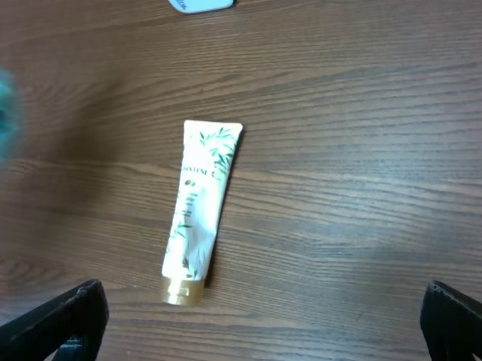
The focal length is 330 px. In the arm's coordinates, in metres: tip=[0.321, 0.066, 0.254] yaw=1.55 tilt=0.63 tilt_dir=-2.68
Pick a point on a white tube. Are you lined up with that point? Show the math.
White tube: at (210, 136)
Where the gripper would land if lowered straight down: (342, 240)
Offset right in the picture: about -0.149 m
Offset up in the picture: about 0.119 m
Picture right, in the arm's axes = (cos(yaw), sin(yaw)) = (cos(1.55), sin(1.55)) = (0.021, 1.000)
Picture up, in the arm's axes = (-sin(yaw), cos(yaw)) = (-1.000, 0.021)
Move = offset right * picture right + offset up * picture up = -0.149 * (0.021, 1.000) + 0.119 * (-1.000, 0.021) = (-0.122, -0.147) m
Goal = tip + move = (0.321, 0.066) + (-0.122, -0.147) = (0.199, -0.081) m
Distance to move = sqrt((-0.122)^2 + (-0.147)^2) = 0.191 m
Lined up (within 0.02 m)? 0.191 >= 0.02, so no
